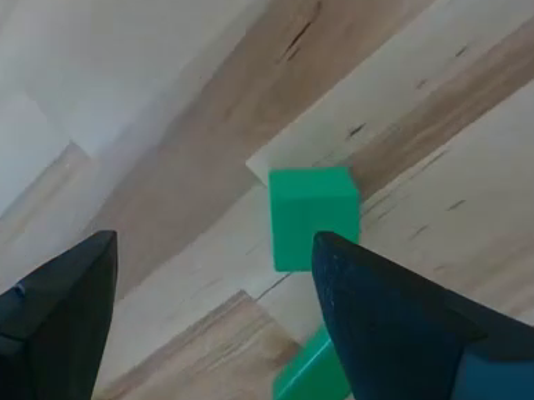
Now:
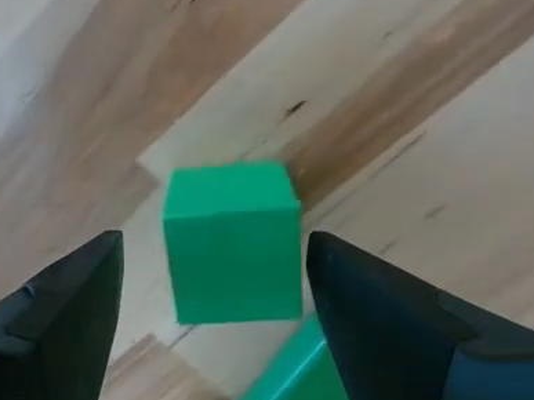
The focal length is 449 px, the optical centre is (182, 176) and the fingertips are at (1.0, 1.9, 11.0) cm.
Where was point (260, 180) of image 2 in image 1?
[330, 177]
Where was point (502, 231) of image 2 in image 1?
[511, 219]
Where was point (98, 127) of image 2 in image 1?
[220, 140]
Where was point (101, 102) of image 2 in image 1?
[223, 124]
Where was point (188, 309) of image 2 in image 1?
[283, 261]
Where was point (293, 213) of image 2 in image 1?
[354, 199]
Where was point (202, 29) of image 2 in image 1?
[293, 78]
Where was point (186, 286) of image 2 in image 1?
[281, 245]
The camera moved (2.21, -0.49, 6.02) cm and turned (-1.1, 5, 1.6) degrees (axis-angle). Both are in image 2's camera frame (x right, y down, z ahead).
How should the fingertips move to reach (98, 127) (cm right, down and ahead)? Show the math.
In image 1: (220, 140)
Lens distortion: small
With the camera's turn undone = (220, 140) rotated by (1.1, -5, -1.6) degrees = (180, 131)
Shift in x = 180 - 98 = 82 px
Pixels from centre = 180 - 182 = -2 px
Depth = (focal length × move right - pixels from centre × move ahead) / shift = (449 × 2.21 - (-2) × 6.02) / 82 = (992.29 - (-12.04)) / 82 = 1004.33 / 82 = 12.2 cm
Right of the camera = (x - centre x) × depth / focal length = (98 - 182) × 12.2 / 449 = -2.3 cm
Down from the camera = (y - centre y) × depth / focal length = (127 - 176) × 12.2 / 449 = -1.3 cm
From the fingertips = (right, down, depth) - fingertips = (-2.3, -1.3, 12.2) - (1.0, 1.9, 11.0) = (-3.3, -3.2, 1.2) cm
Between the fingers? no
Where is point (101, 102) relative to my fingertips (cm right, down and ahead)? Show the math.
In image 1: (223, 124)
Lens distortion: small
With the camera's turn undone = (223, 124) rotated by (1.1, -5, -1.6) degrees = (182, 115)
Shift in x = 182 - 101 = 81 px
Pixels from centre = 182 - 182 = 0 px
Depth = (focal length × move right - pixels from centre × move ahead) / shift = (449 × 2.21 - 0 × 6.02) / 81 = (992.29 - 0) / 81 = 992.29 / 81 = 12.3 cm
Right of the camera = (x - centre x) × depth / focal length = (101 - 182) × 12.3 / 449 = -2.2 cm
Down from the camera = (y - centre y) × depth / focal length = (102 - 176) × 12.3 / 449 = -2.0 cm
From the fingertips = (right, down, depth) - fingertips = (-2.2, -2.0, 12.3) - (1.0, 1.9, 11.0) = (-3.2, -3.9, 1.3) cm
Between the fingers? no
